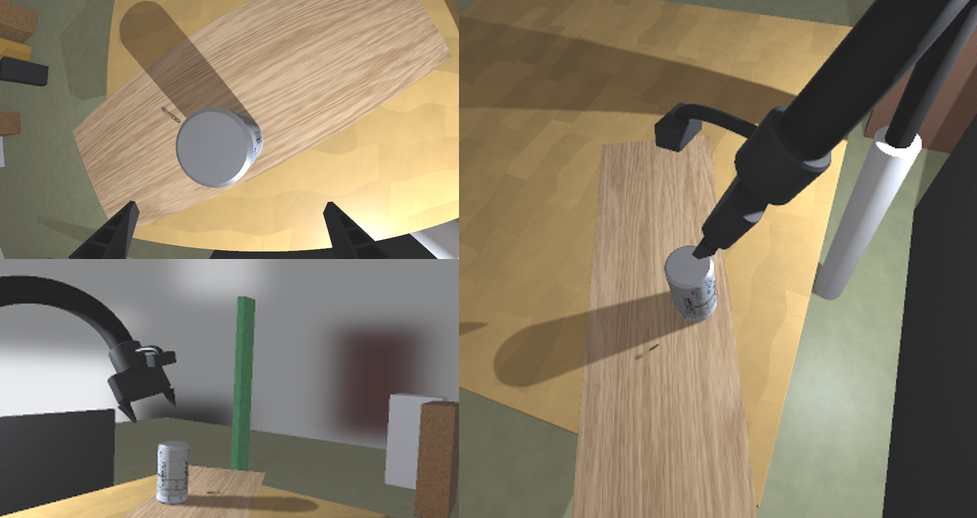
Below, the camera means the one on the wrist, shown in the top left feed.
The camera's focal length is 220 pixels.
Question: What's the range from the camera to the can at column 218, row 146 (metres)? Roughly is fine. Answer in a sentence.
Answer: The camera is separated from the can at column 218, row 146 by 0.17 m.

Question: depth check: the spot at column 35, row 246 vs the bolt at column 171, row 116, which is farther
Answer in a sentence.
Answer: Measured from the camera, the farther of the spot at column 35, row 246 and the bolt at column 171, row 116 is the spot at column 35, row 246.

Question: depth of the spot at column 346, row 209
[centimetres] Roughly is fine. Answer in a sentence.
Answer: The camera is separated from the spot at column 346, row 209 by 26 cm.

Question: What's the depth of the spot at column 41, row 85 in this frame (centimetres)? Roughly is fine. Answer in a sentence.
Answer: In camera coordinates, the spot at column 41, row 85 has a depth of 124 cm.

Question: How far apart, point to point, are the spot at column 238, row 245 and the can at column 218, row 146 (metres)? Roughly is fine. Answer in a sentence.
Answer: The spot at column 238, row 245 and the can at column 218, row 146 sit about 0.20 m from each other.

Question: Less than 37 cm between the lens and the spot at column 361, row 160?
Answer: yep

